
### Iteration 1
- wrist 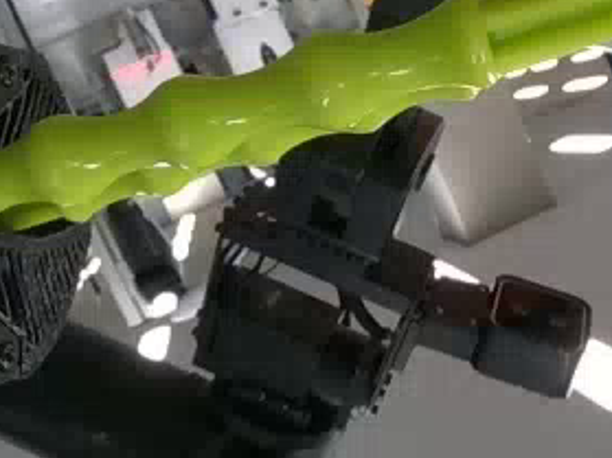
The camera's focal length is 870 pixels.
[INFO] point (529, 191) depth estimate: 5.42 meters
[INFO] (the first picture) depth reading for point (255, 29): 5.69 meters
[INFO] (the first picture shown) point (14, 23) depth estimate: 2.61 meters

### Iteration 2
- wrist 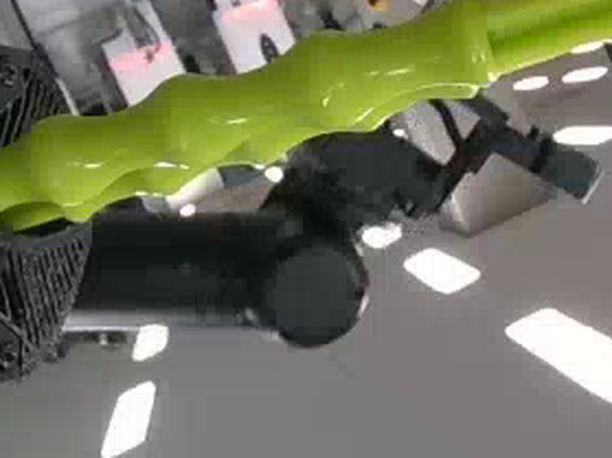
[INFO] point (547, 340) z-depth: 3.64 meters
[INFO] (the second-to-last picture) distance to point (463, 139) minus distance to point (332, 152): 5.01 meters
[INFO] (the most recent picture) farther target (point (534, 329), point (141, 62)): point (141, 62)
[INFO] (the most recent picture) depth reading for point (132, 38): 5.69 meters
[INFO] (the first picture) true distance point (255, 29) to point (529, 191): 2.08 meters
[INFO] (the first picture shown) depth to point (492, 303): 0.39 meters
